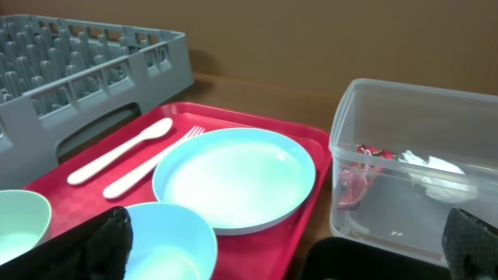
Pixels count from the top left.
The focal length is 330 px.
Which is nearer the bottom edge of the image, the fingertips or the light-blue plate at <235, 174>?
the fingertips
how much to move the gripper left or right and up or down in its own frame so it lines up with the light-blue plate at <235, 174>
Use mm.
left by 65 millimeters, down by 172 millimeters
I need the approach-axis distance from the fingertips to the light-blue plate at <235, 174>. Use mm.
~253 millimeters
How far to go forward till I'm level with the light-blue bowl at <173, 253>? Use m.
~0.13 meters
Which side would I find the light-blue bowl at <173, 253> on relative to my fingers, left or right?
left
